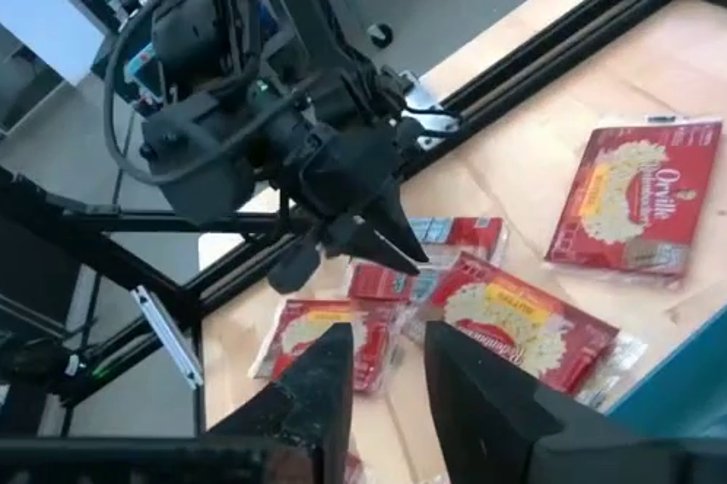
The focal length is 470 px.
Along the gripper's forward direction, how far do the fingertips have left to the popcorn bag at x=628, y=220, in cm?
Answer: 29.1 centimeters
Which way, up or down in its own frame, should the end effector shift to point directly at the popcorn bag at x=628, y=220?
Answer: down
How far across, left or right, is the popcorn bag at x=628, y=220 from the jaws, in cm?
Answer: 23.5 centimeters right
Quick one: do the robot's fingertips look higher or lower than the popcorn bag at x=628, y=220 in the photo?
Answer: lower
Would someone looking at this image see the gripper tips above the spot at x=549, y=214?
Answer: no
